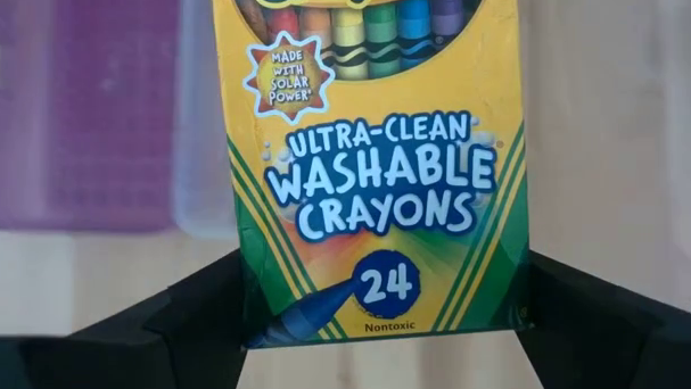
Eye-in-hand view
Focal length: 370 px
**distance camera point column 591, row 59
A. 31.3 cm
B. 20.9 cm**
B

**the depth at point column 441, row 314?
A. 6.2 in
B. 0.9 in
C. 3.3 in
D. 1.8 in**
C

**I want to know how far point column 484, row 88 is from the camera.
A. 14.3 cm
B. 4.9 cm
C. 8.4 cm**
C

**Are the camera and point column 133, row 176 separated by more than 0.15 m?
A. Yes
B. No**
A

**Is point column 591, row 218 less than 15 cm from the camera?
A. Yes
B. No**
B

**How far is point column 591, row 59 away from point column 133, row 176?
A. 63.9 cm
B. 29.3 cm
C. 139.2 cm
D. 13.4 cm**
B

